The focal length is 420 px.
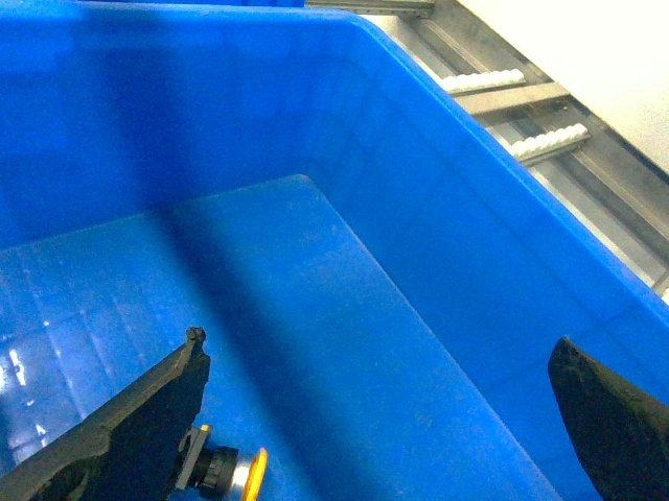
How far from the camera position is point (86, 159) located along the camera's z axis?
27.6cm

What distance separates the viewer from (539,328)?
0.899 feet

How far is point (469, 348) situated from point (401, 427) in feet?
0.27

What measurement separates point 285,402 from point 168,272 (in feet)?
0.44

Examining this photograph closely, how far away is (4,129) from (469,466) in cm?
36.9

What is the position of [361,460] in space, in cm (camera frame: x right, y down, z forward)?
(1.4, 14.1, 28.7)

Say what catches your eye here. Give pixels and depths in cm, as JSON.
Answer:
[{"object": "yellow button", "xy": [235, 471], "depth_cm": 22.8}]

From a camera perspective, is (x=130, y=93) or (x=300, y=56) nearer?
(x=130, y=93)

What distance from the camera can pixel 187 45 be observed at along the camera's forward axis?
0.838ft

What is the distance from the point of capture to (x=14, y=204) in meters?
0.27

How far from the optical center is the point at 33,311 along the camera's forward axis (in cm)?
27.4

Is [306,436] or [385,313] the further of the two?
[385,313]

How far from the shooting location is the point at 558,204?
0.812 feet

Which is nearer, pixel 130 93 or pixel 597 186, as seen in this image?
pixel 130 93

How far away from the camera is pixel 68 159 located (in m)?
0.27

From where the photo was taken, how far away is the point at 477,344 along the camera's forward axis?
324mm

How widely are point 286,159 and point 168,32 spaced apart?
163mm

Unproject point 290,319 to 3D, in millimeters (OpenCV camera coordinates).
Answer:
(-41, 49, 334)
